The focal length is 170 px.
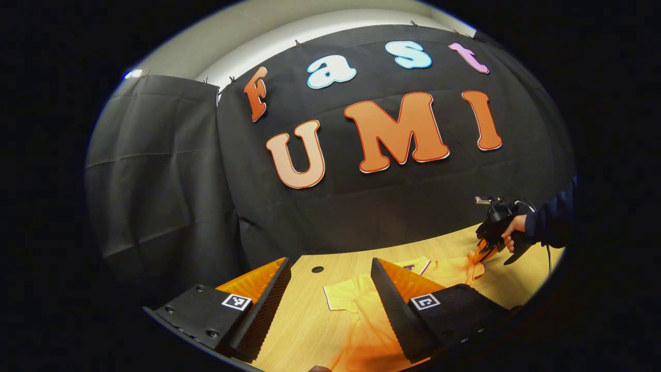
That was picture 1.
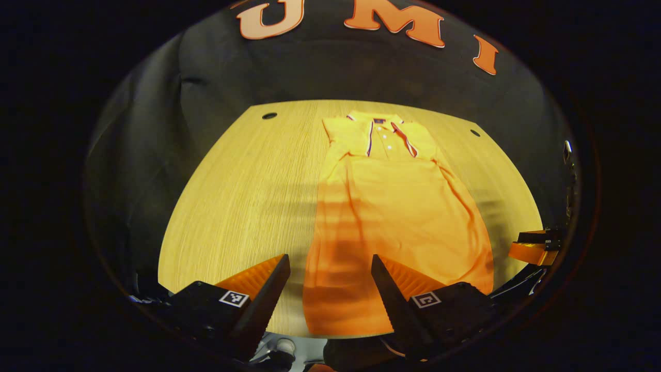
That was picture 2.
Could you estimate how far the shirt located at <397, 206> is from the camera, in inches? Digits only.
10.4

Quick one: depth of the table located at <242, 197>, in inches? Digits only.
11.4

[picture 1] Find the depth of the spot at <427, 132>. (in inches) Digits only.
21.6

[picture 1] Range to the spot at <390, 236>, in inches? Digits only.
28.1

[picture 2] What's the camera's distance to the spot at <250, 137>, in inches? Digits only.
17.1

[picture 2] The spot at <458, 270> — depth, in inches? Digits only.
6.9

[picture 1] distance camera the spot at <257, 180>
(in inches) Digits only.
33.0

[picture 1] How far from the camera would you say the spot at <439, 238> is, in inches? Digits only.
23.6

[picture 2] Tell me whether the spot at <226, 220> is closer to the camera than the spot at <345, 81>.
yes

